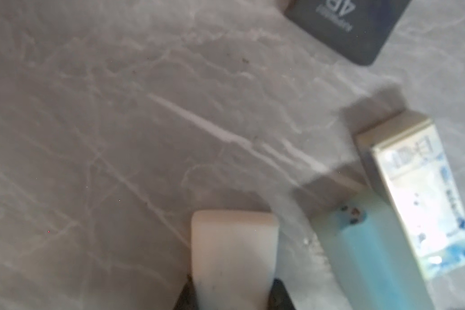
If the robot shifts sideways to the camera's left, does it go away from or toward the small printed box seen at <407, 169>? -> away from
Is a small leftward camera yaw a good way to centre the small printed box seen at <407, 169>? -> no
